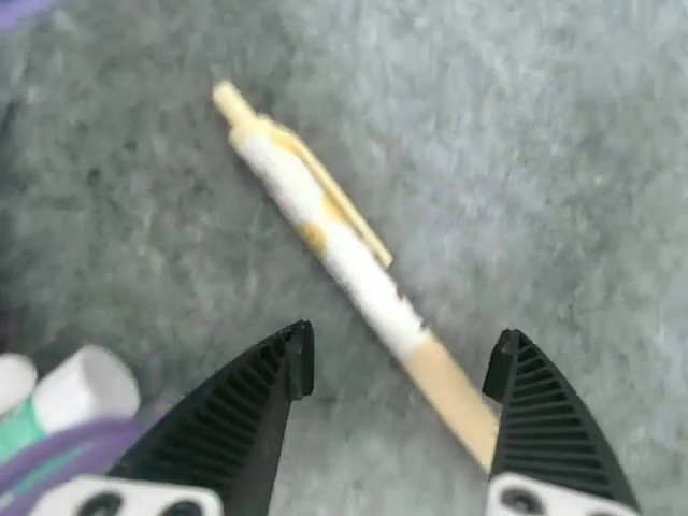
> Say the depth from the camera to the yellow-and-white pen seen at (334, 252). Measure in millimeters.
Approximately 117 mm
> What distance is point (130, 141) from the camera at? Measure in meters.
Approximately 0.119 m
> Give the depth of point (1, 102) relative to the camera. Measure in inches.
Approximately 4.5 in
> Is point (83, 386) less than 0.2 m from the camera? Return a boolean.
True
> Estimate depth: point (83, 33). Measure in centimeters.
Approximately 11.6 cm
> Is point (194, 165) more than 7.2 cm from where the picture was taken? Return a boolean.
True
